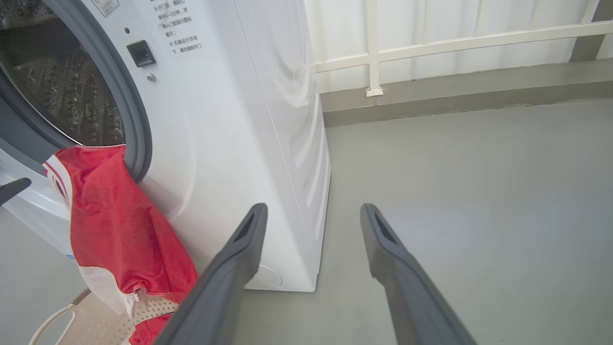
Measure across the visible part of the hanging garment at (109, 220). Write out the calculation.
Real size ≈ 27.0 cm
Edges: (68, 148), (153, 297)
Size in the image = √((153 − 68)² + (297 − 148)²) = 172 px
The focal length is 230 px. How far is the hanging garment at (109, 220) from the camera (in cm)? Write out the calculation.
Depth = focal length × real size / size in the image = 230 × 27.0 / 172 = 36.1 cm
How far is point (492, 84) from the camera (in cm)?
82.5
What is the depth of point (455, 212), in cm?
51.7
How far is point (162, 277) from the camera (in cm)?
35.4
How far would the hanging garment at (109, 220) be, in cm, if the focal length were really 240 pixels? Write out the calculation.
Depth = focal length × real size / size in the image = 240 × 27.0 / 172 = 37.7 cm
